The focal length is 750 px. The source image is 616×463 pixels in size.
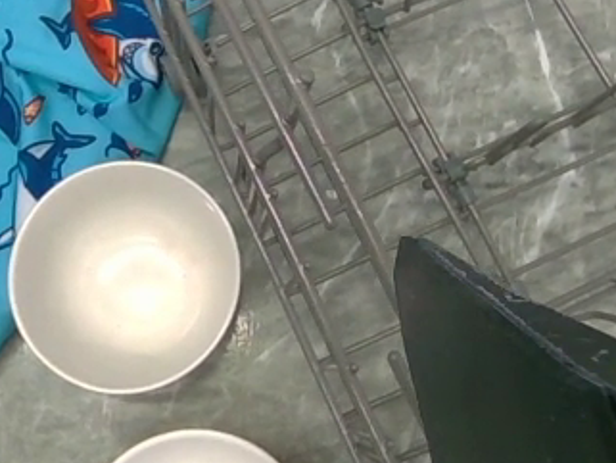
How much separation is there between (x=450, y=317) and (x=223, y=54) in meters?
0.38

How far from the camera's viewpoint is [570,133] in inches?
18.93

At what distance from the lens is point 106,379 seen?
1.218 feet

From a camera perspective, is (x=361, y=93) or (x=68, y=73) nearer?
(x=68, y=73)

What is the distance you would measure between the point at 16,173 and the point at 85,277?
0.240 ft

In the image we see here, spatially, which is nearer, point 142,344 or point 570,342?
point 570,342

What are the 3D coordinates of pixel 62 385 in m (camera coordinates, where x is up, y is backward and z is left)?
(-0.086, -0.418, 0.138)

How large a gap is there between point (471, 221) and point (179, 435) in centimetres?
21.3

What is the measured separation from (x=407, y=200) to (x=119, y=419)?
20.9 cm

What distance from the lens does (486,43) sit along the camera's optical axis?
0.49 m

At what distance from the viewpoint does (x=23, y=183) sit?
0.40 metres

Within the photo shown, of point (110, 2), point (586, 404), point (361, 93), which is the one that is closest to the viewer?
point (586, 404)

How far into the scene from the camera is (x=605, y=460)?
3.07 inches

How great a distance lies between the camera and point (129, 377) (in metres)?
0.38

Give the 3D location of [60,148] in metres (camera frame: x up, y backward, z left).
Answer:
(0.047, -0.415, 0.142)

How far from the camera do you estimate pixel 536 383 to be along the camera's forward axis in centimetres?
9.3

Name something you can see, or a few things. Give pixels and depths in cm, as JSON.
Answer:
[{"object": "cream bowl", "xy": [125, 277], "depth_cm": 42.2}]

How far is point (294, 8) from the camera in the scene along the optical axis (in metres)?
0.48
